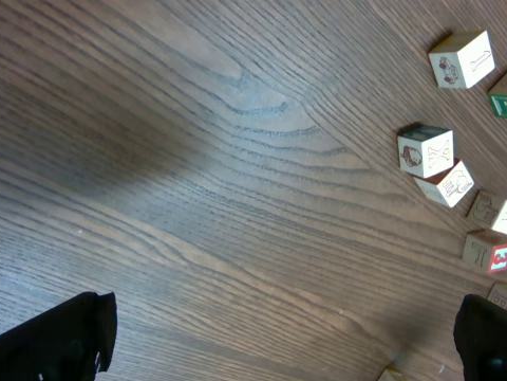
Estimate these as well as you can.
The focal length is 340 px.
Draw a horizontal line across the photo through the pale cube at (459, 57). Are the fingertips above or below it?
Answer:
Below
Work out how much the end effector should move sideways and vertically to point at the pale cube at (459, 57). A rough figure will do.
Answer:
14 cm right and 5 cm up
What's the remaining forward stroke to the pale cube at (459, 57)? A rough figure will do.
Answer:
Roughly 20 cm
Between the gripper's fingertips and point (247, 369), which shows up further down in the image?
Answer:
Point (247, 369)
